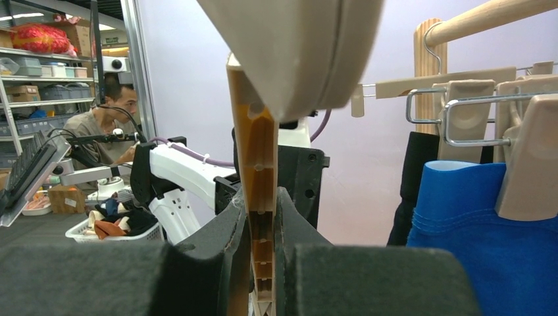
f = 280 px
[request] After a 1.9 inches push forward along its pointing axis, is the end effector still shy of the black cloth at [423, 144]? Reply YES or NO.
[reply] NO
[request] In order to align with the black cloth at [423, 144], should the arm translate left or right?
[reply] Right
